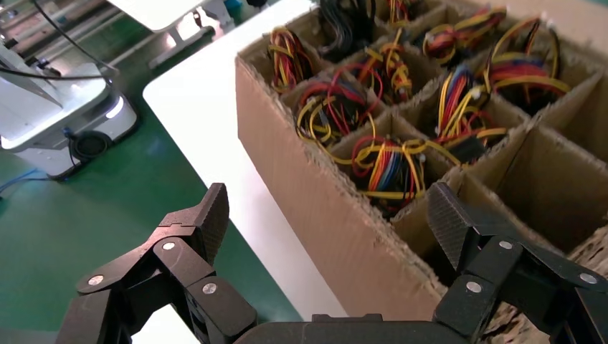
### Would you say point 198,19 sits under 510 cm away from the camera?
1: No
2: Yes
2

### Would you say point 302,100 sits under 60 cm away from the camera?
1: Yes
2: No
1

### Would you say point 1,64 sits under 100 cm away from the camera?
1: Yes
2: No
2

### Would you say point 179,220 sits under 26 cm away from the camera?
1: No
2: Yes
2

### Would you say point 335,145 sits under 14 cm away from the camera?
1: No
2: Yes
1

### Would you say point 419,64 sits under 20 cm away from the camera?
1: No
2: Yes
1

